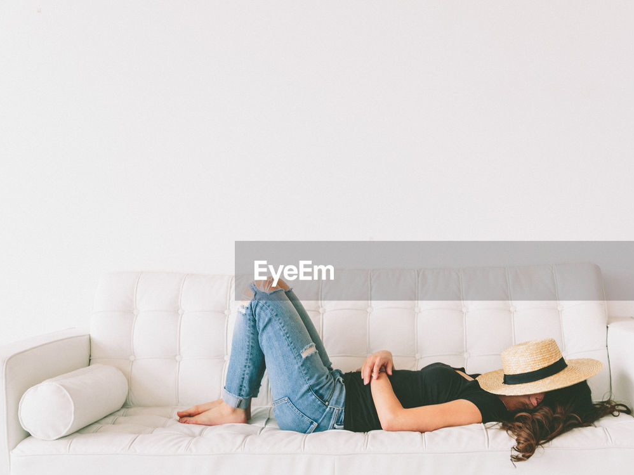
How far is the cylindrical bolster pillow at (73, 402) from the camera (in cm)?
144.7
